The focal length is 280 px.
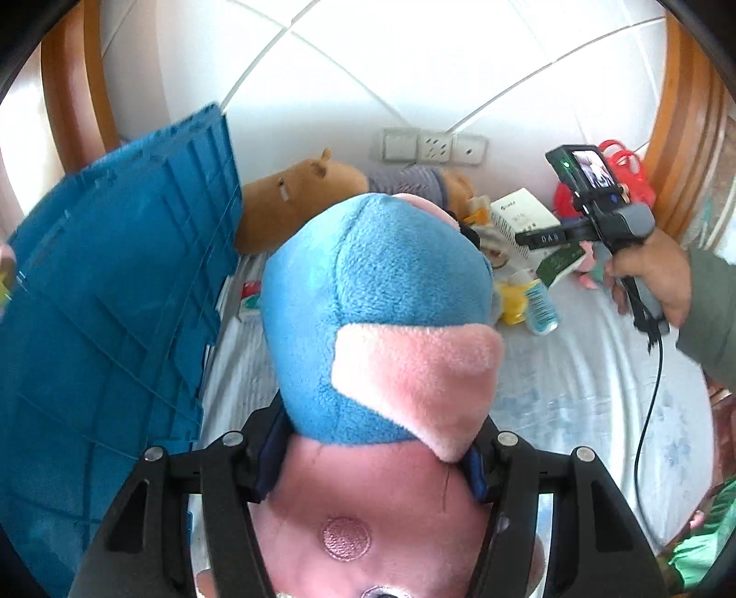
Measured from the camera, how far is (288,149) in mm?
546

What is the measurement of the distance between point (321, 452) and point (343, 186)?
1.460ft

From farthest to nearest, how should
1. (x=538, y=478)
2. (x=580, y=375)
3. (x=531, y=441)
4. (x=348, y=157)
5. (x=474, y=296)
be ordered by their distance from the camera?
(x=348, y=157)
(x=580, y=375)
(x=531, y=441)
(x=474, y=296)
(x=538, y=478)

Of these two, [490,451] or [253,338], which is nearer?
[490,451]

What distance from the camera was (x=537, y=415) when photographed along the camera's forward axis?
32.7 cm

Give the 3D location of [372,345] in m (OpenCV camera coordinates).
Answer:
(0.001, 0.009, 0.075)

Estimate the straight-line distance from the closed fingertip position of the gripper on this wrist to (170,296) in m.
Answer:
0.212

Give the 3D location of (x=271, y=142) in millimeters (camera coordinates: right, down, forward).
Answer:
(-215, -378, 527)

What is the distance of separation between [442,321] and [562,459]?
0.063 metres

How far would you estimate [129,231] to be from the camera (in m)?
0.160

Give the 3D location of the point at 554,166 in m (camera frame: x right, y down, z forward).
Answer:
(0.200, -0.154, 0.221)

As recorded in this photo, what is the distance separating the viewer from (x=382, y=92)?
464 millimetres

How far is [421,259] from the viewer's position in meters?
0.082

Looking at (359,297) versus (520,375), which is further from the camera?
(520,375)

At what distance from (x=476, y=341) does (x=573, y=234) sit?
244 mm

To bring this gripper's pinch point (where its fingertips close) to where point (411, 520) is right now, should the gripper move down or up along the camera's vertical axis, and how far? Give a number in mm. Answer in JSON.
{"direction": "down", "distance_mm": 23}

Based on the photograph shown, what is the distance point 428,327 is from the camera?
0.077m

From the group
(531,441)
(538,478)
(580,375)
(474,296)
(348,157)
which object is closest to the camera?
(538,478)

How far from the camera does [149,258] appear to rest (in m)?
0.188

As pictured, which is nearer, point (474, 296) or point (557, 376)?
point (474, 296)

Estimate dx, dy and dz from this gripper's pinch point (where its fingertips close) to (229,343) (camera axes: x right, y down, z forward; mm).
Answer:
(-210, 15, 265)

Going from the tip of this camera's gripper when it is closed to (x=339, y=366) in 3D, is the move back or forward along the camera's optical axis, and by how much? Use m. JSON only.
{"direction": "back", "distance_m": 0.054}

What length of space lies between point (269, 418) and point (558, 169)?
0.327m

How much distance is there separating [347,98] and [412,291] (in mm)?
592

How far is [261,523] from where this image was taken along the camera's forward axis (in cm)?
6.7

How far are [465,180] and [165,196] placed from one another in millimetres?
528

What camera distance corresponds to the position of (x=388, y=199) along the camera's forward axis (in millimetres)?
97
